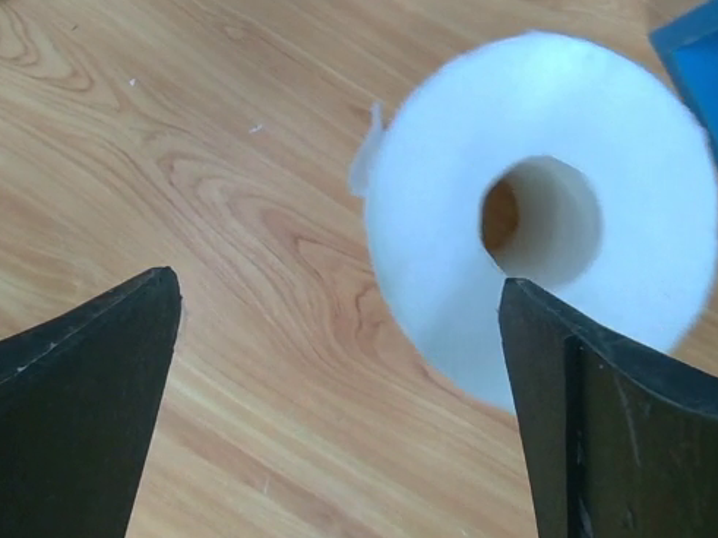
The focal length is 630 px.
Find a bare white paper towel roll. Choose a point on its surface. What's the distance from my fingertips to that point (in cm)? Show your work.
Where the fingertips would meet: pixel (337, 285), depth ≈ 14.9 cm
Bare white paper towel roll: pixel (543, 119), depth ≈ 18.6 cm
Forward = object depth − fingertip depth = 18.6 − 14.9 = 3.7 cm
Right of the fingertips ≈ 6.0 cm
Down from the fingertips ≈ -4.5 cm
Straight-line distance = √(forward² + right² + down²) = √(3.7² + 6.0² + (-4.5)²) = 8.4 cm
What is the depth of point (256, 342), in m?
0.307
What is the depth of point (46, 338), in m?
0.100
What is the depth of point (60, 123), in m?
0.305
